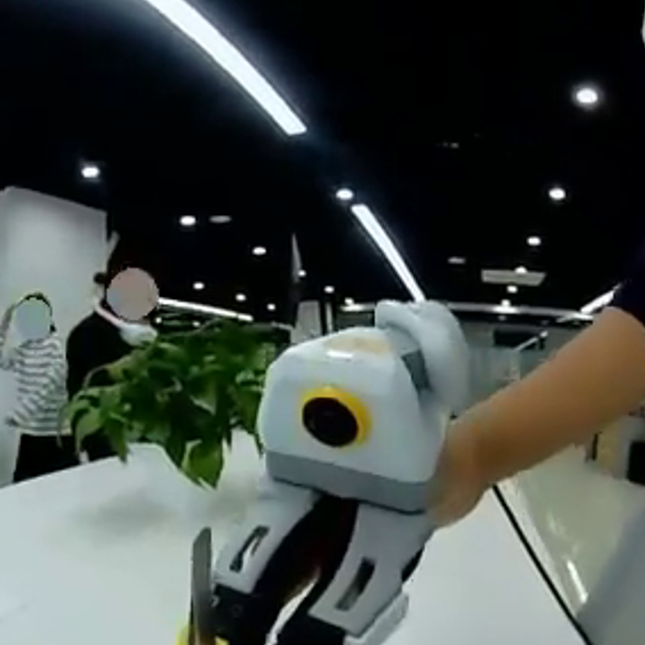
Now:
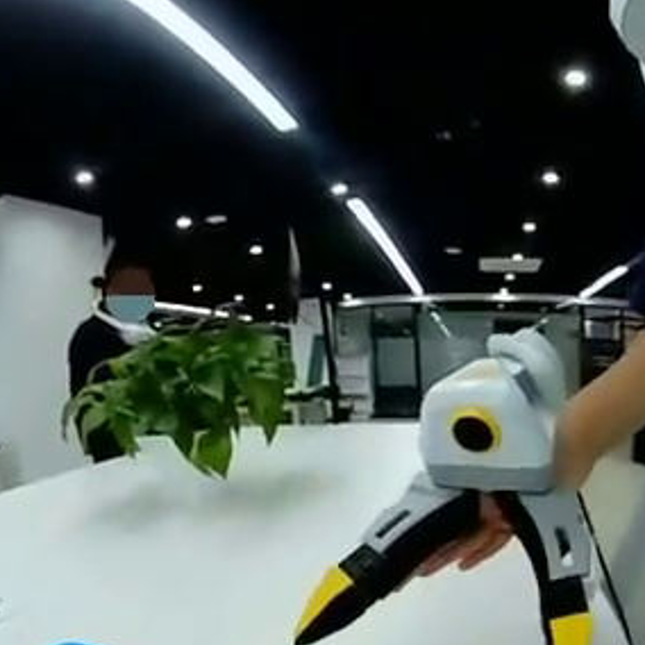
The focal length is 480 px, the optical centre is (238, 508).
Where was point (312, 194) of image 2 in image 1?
[317, 198]
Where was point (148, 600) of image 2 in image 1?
[134, 612]
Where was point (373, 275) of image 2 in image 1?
[375, 281]
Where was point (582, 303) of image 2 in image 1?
[583, 318]
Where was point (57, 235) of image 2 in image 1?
[61, 227]
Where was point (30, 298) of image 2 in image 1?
[31, 290]
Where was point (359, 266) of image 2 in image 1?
[362, 271]
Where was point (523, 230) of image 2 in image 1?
[527, 244]
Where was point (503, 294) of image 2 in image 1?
[504, 305]
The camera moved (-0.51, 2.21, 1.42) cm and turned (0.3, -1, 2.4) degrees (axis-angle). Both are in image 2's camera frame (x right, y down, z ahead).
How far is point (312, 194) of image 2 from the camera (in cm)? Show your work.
Same point in image 1: (317, 198)
Lens distortion: too large to triangulate
Depth ≈ 368.3 cm
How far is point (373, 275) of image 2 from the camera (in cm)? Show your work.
Same point in image 1: (375, 281)
Lens distortion: too large to triangulate
Depth ≈ 521.0 cm
